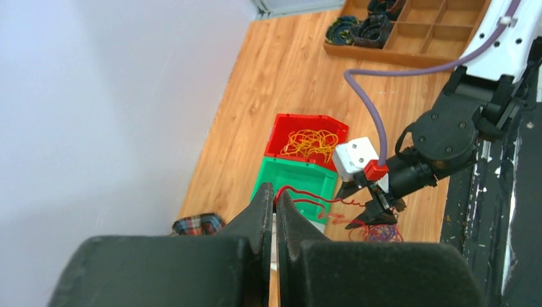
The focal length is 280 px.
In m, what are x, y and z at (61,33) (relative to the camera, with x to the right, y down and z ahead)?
(-0.439, -0.251, 0.557)

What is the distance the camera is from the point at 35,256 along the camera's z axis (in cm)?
57.2

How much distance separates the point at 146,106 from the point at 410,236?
0.71 m

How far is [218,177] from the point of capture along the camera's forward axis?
2.769ft

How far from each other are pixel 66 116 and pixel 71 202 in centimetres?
19.2

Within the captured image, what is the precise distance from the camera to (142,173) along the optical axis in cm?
75.2

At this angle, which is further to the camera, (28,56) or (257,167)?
(257,167)

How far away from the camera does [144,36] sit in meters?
0.70

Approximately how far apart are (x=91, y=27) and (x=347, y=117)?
2.065ft

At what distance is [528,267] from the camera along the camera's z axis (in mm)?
456

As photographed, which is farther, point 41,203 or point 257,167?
point 257,167

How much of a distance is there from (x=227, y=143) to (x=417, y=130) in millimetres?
653

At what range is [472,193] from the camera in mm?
531

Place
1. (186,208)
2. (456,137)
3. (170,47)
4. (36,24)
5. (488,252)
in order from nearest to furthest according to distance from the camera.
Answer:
(456,137) → (488,252) → (36,24) → (170,47) → (186,208)

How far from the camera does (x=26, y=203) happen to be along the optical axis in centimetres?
54.9

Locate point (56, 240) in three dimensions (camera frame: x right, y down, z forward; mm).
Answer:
(-483, 186, 600)

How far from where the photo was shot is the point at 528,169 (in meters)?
0.50
